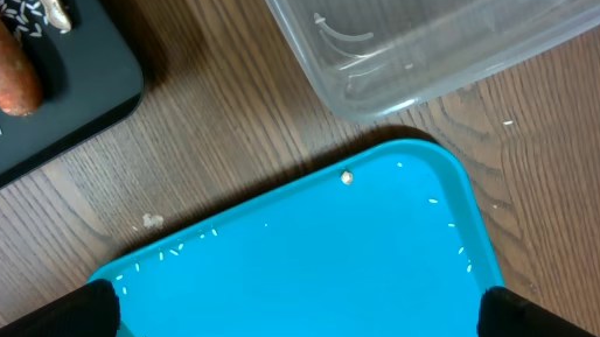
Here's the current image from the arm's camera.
how far should the hand go to the side and up or down to be in front of the black tray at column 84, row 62 Answer: Left by 0.137 m, then up by 0.027 m
What advance is still needed to bring the fingertips level with the black tray? Answer: 0.173 m
